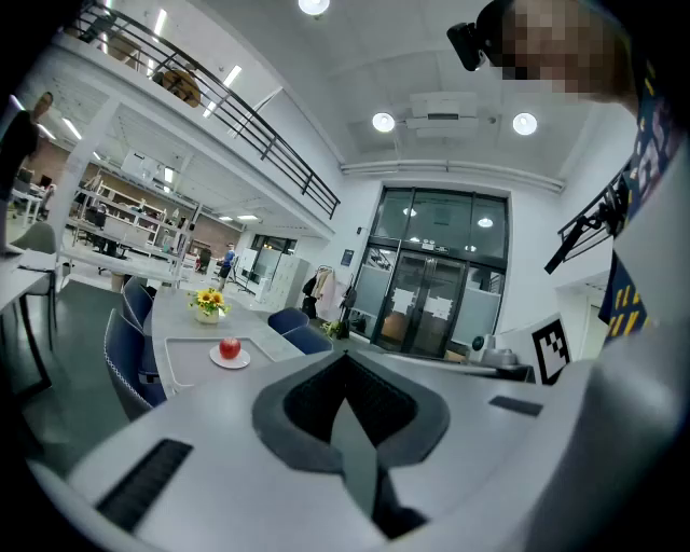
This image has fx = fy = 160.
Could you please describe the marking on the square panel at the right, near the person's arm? A black-and-white blocky marker pattern
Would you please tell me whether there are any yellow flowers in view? Yes, there are yellow flowers in view.
Estimate how far from the lens pixel (287, 139) is. Reply in plain English. The camera is separated from pixel (287, 139) by 2.97 meters.
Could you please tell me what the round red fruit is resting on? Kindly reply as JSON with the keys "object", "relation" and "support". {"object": "red fruit", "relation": "on", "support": "white plate"}
Under 7 meters from the camera, pixel (465, 330)? Yes
